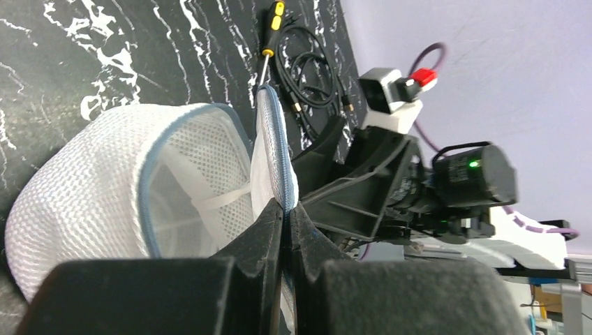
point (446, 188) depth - 306 mm
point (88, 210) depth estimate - 177 mm
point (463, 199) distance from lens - 298 mm
